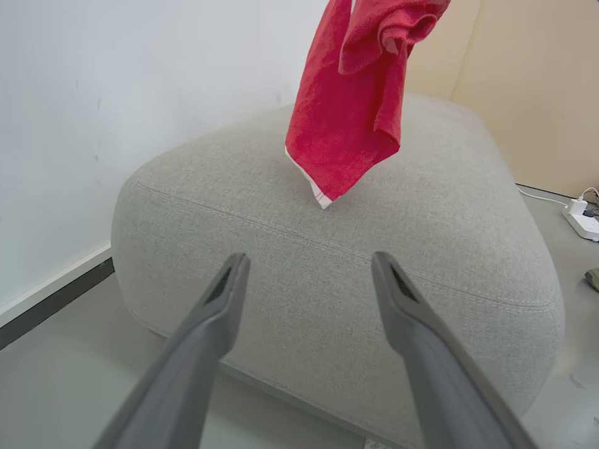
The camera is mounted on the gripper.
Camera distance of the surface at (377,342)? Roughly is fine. 29 centimetres or so.
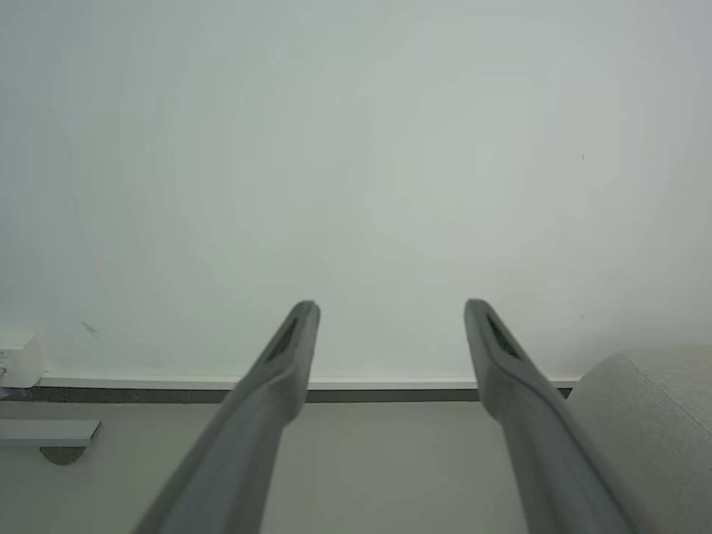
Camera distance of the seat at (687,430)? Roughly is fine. 42 centimetres or so.
